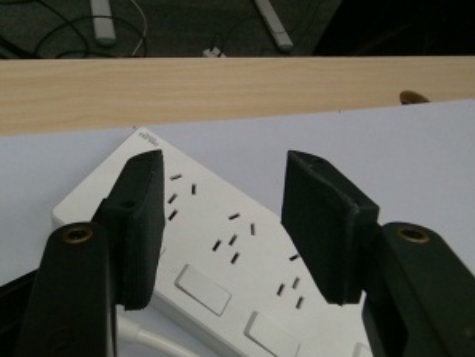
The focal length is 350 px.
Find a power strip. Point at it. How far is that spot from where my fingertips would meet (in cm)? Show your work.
Where the fingertips would meet: at (232, 182), depth ~ 11.2 cm
Power strip: at (235, 290), depth ~ 19.1 cm
Ahead = object depth - fingertip depth = 19.1 - 11.2 = 7.9 cm
Right of the fingertips ~ 0.9 cm
Down from the fingertips ~ 6.1 cm
Total distance = sqrt(ahead**2 + right**2 + down**2) = sqrt(7.9**2 + 0.9**2 + 6.1**2) = 10.0 cm
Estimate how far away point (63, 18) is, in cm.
123.2
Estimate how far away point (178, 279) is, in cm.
18.6
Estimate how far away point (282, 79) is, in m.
0.375
